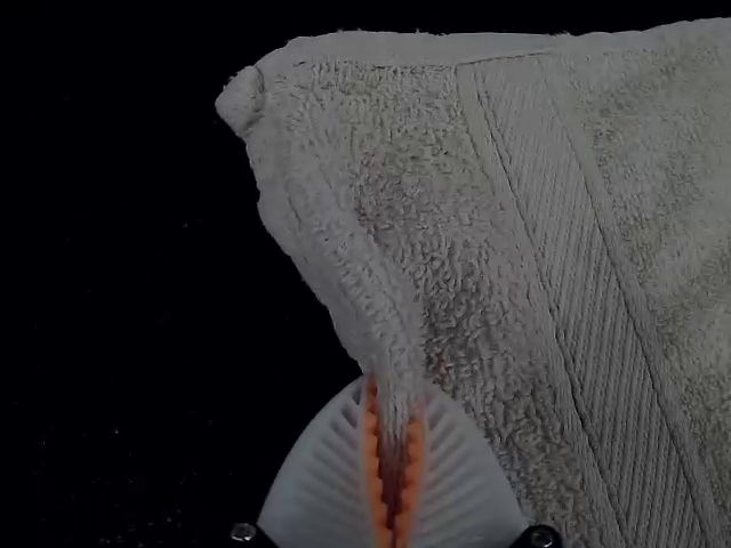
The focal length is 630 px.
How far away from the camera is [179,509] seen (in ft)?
0.344

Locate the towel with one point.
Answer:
(434, 206)
